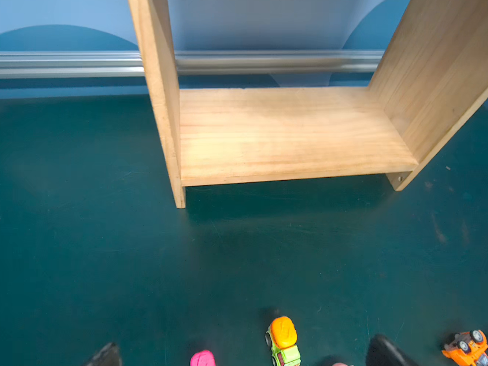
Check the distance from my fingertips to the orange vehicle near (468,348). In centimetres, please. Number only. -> 35.2
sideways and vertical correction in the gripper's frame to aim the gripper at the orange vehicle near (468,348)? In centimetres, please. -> 27.4 right, 18.1 down
